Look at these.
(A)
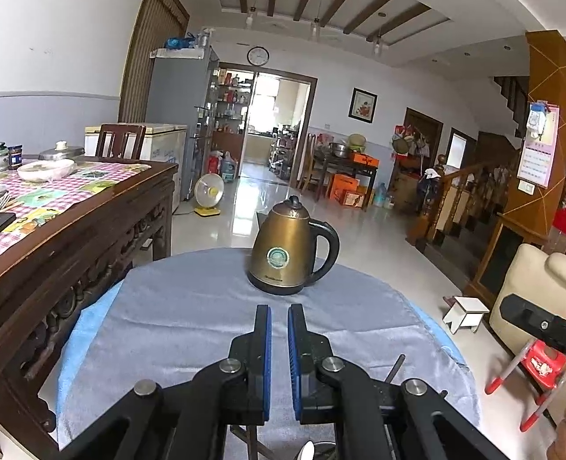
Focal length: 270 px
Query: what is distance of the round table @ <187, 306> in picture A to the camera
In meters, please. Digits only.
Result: 0.55
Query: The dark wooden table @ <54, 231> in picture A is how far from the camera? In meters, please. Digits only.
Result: 0.32
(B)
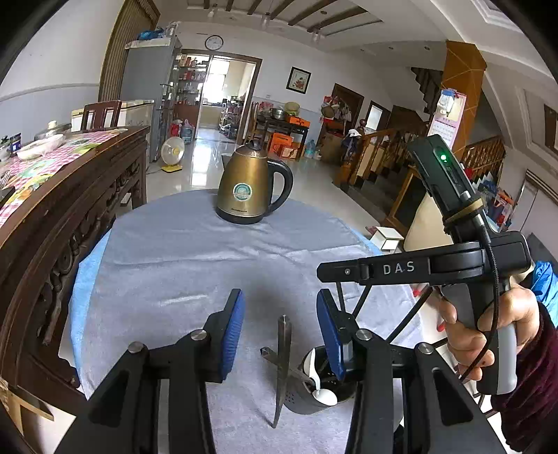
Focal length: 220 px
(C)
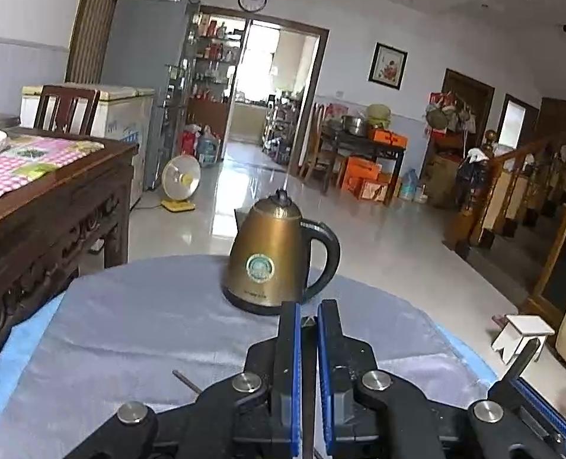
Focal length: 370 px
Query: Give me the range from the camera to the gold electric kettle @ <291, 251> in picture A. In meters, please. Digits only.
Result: 0.64
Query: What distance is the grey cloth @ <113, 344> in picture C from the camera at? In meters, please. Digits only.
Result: 0.52
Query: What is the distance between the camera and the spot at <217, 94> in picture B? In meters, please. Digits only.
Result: 3.84
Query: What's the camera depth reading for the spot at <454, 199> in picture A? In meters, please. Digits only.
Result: 2.97
